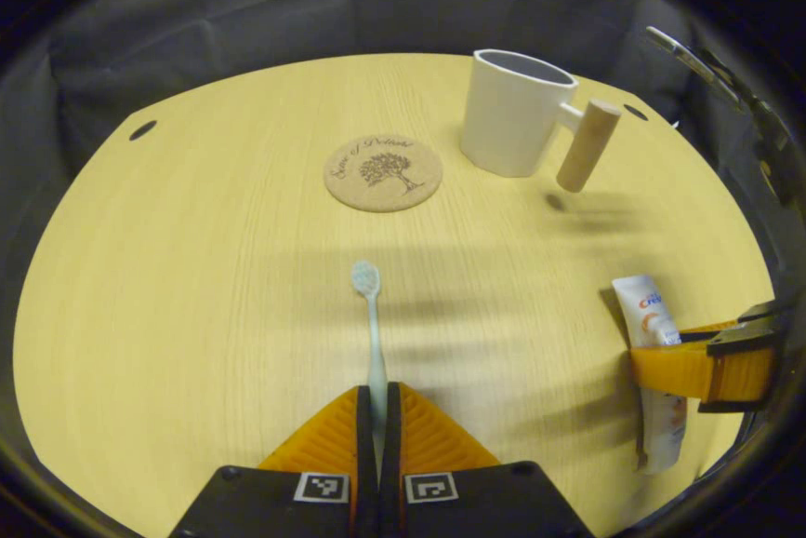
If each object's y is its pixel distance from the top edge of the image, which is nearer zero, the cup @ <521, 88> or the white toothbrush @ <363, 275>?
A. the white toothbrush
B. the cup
B

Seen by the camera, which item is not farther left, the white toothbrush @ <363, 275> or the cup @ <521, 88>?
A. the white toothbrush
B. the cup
B

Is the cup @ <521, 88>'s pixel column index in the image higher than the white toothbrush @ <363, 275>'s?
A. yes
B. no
A

